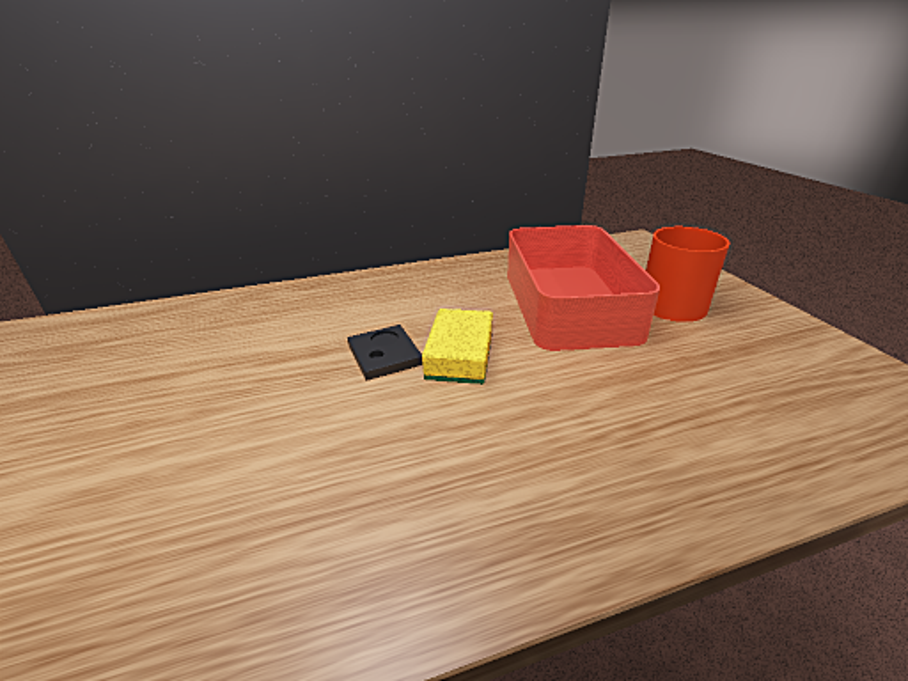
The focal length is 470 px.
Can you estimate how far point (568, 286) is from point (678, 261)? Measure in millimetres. 159 mm.
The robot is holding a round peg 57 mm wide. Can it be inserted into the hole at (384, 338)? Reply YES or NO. NO.
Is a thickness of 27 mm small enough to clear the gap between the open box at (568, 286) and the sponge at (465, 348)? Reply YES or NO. YES.
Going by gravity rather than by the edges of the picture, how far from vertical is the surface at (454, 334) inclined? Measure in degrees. 90 deg.
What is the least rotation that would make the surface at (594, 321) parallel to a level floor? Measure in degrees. 90 deg.
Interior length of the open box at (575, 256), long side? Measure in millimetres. 219 mm.
